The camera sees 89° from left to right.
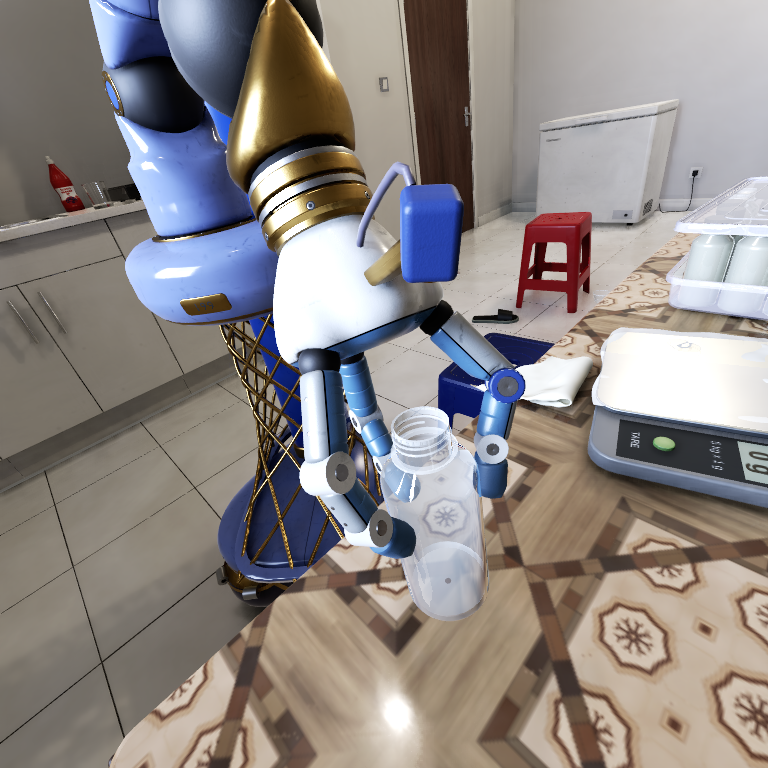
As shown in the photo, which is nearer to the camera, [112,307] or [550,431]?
[550,431]

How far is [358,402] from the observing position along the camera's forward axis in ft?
0.820

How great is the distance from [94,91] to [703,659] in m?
2.707

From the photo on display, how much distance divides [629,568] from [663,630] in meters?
0.046

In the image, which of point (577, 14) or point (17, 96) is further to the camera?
point (577, 14)

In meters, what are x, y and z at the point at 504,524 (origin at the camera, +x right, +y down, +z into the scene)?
(0.113, 0.131, 0.362)

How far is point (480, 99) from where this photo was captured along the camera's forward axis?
11.943 feet

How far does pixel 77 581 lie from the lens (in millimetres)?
1170

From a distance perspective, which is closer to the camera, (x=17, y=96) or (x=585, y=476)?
(x=585, y=476)

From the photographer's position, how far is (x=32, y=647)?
3.338 feet

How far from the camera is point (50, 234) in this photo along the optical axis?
1.430 metres

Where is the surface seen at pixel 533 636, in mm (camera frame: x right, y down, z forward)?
(109, 183, 281)

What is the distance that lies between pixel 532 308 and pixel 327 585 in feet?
7.256

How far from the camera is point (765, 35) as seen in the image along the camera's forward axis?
2.686 m

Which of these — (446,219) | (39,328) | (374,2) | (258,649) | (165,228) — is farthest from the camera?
(374,2)

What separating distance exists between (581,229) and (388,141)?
1.850 meters

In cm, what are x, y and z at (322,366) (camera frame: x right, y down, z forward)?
(-2.7, -0.8, 17.0)

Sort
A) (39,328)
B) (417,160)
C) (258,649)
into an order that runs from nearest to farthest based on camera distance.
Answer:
(258,649) → (39,328) → (417,160)

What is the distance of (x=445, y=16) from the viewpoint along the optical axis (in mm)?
3091

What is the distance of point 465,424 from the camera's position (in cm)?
148.8

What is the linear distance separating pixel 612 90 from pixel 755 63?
3.104 feet

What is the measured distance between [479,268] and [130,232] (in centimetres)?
229.7

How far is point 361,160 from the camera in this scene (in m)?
2.933
